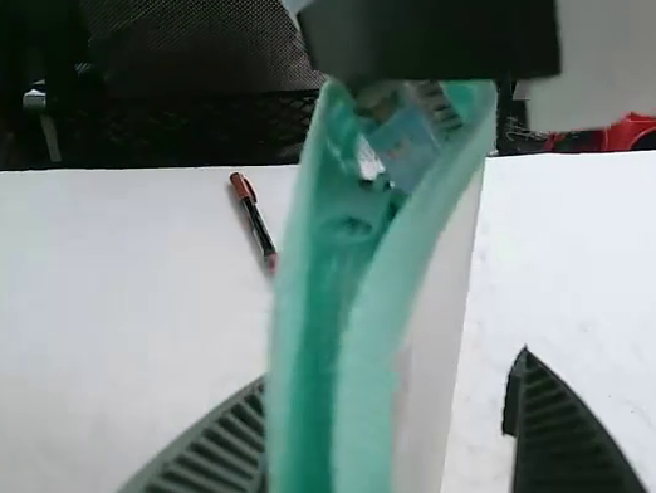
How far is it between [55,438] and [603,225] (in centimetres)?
44.1

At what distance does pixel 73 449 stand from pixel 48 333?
9.0cm

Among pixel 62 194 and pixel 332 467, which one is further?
pixel 62 194

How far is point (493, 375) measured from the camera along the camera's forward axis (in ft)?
1.120

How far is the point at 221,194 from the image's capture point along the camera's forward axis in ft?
1.594

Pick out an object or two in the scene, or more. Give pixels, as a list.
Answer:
- pouch (324,327)

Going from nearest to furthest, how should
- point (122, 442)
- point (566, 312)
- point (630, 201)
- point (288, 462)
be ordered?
point (288, 462), point (122, 442), point (566, 312), point (630, 201)

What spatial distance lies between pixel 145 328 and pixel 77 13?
0.543 meters

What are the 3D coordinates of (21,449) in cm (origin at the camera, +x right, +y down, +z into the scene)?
(-15.0, 10.0, 28.5)

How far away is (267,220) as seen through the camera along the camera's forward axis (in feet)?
1.500

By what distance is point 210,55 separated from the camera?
767 mm

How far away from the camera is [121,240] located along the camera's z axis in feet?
1.399

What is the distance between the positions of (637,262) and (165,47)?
0.612 m

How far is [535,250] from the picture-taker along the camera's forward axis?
44.9cm

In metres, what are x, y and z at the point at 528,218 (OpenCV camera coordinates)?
(0.175, -0.025, 0.488)

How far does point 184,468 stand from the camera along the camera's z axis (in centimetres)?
9.2

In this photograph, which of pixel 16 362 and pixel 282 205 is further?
pixel 282 205

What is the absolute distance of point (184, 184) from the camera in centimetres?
49.5
